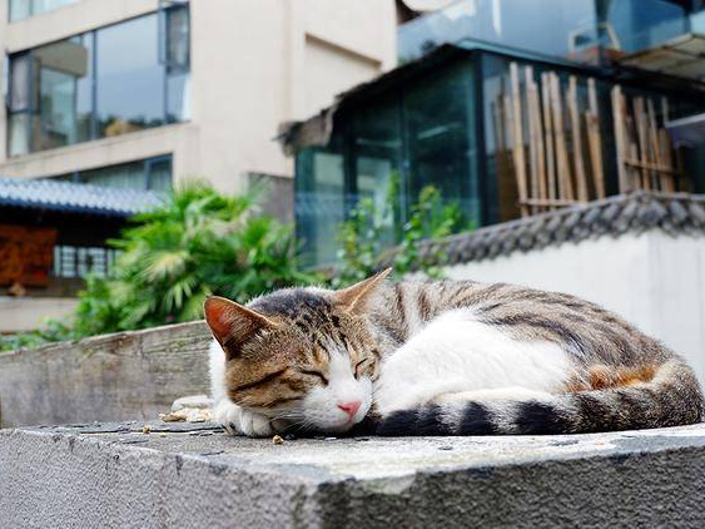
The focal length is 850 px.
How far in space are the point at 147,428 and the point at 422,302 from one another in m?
0.95

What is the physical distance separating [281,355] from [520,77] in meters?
6.67

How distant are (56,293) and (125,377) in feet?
30.1

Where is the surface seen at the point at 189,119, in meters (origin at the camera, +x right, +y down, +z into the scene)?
(-2.28, -2.03, 11.88)

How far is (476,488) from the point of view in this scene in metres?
1.12

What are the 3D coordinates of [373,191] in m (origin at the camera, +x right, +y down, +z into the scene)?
(0.23, -0.80, 9.32)

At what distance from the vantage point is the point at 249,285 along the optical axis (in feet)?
20.1

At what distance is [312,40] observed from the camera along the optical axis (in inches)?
393

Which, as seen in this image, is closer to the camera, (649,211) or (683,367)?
(683,367)

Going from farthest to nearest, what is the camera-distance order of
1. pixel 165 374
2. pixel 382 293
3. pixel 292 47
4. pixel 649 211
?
1. pixel 292 47
2. pixel 649 211
3. pixel 165 374
4. pixel 382 293

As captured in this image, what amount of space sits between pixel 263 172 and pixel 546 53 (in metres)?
4.26

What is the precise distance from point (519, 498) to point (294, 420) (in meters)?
0.77

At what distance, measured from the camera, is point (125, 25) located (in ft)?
40.1

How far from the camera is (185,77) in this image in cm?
1156

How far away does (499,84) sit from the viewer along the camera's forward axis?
26.1 feet

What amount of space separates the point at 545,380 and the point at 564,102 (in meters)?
6.78

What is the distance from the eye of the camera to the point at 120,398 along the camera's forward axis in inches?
142

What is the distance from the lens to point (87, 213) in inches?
465

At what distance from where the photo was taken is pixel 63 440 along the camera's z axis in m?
1.80

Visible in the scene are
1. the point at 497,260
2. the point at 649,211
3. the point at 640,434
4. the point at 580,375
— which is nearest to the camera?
the point at 640,434

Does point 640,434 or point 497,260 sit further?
point 497,260

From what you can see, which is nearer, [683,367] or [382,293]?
[683,367]

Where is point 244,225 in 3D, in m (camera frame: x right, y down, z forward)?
(-0.89, -0.32, 6.96)
